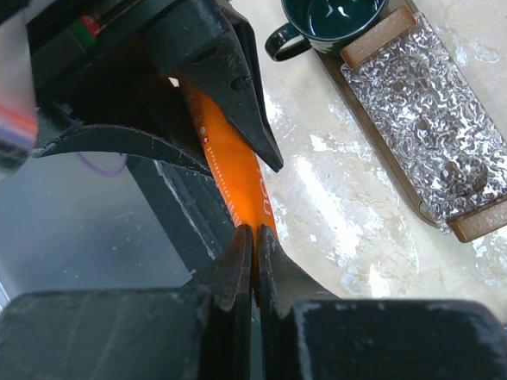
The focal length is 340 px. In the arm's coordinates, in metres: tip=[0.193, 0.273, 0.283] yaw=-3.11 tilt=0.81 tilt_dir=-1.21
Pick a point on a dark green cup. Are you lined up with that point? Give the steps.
Dark green cup: at (330, 11)
Spot straight below the gripper: (334, 178)
Offset right in the image ≈ -0.001 m
Offset up in the image ≈ 0.175 m
Image right, in the arm's axes = (cos(yaw), sin(yaw)) = (cos(-3.11), sin(-3.11)) = (-1.000, -0.032)
Image up, in the arm's axes = (-sin(yaw), cos(yaw)) = (0.032, -1.000)
Move = offset right * image right + offset up * image up = -0.001 * (-1.000, -0.032) + 0.175 * (0.032, -1.000) = (0.007, -0.175) m
Target = tip + move = (0.193, 0.273) + (0.007, -0.175) = (0.200, 0.098) m
Length of the move = sqrt(0.007^2 + (-0.175)^2) = 0.175 m
Lined up (within 0.02 m)? 0.175 >= 0.02, so no
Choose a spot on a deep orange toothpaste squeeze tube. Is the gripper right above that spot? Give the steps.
Deep orange toothpaste squeeze tube: at (234, 166)
Spot straight below the gripper: (334, 178)
Offset right in the image ≈ -0.014 m
Offset up in the image ≈ 0.027 m
Image right, in the arm's axes = (cos(yaw), sin(yaw)) = (cos(-3.11), sin(-3.11)) = (-1.000, -0.032)
Image up, in the arm's axes = (-sin(yaw), cos(yaw)) = (0.032, -1.000)
Move = offset right * image right + offset up * image up = -0.014 * (-1.000, -0.032) + 0.027 * (0.032, -1.000) = (0.015, -0.027) m
Target = tip + move = (0.193, 0.273) + (0.015, -0.027) = (0.208, 0.246) m
Length of the move = sqrt(0.015^2 + (-0.027)^2) = 0.031 m
Lined up (within 0.02 m)? 0.031 >= 0.02, so no
